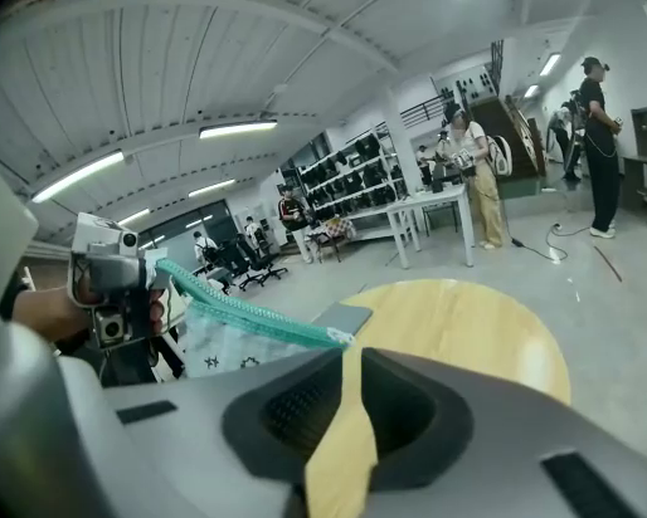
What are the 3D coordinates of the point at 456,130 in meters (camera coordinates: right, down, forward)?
(1.351, -1.363, 1.449)

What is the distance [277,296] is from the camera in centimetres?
309.7

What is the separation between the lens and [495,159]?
4.240 ft

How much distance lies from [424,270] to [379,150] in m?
2.015

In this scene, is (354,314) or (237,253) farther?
(237,253)

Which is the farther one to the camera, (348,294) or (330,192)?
(330,192)

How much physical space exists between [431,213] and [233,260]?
4.051 meters

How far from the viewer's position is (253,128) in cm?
252.8

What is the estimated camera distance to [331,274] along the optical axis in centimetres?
298.7

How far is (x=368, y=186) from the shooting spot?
3120 mm

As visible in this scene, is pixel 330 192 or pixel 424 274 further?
pixel 330 192

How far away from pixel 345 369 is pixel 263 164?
210.19 inches

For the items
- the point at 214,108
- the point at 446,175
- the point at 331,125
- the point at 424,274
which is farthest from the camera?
the point at 331,125

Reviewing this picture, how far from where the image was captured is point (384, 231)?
10.851ft

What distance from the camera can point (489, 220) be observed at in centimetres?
154.6

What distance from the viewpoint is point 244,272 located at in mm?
4030

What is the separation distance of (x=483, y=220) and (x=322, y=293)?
216.0cm

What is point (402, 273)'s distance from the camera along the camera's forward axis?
83.98 inches

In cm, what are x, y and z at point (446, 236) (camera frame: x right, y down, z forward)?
(182.6, -32.7, 247.0)

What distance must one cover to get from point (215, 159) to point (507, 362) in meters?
4.941

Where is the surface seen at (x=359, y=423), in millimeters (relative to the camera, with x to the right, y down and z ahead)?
(49, 259, 241)

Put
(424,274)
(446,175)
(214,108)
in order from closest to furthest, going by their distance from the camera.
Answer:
(424,274) → (214,108) → (446,175)

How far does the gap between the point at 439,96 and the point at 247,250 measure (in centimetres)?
544.9
